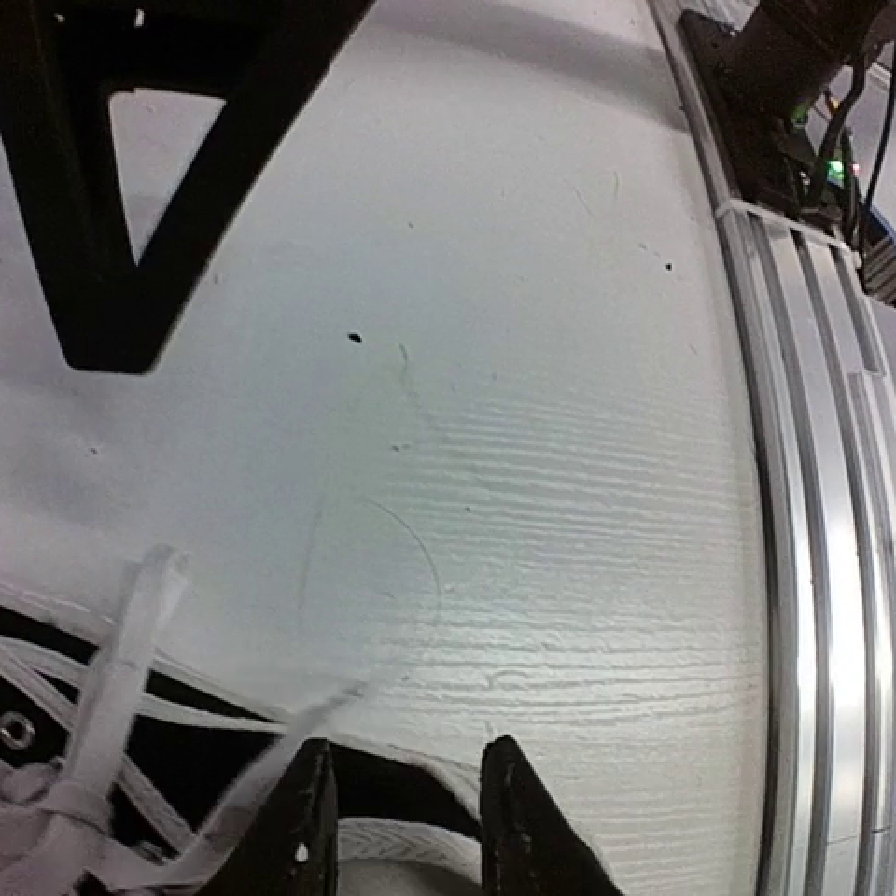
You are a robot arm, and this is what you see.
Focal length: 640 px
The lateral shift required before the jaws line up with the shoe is 88 mm to the left.
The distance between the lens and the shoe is 111 mm.
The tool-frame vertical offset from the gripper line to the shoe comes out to 24 mm down.
